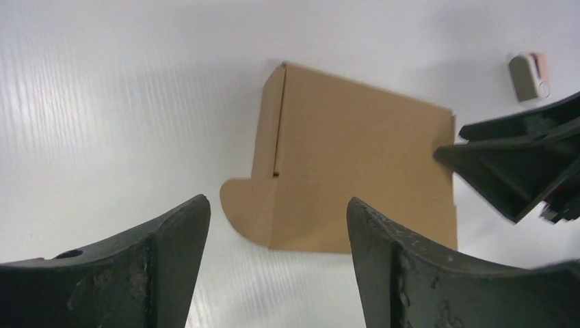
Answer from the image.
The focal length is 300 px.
(1) How far does the box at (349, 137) sit from the gripper fingertips?
Solution: 10.6cm
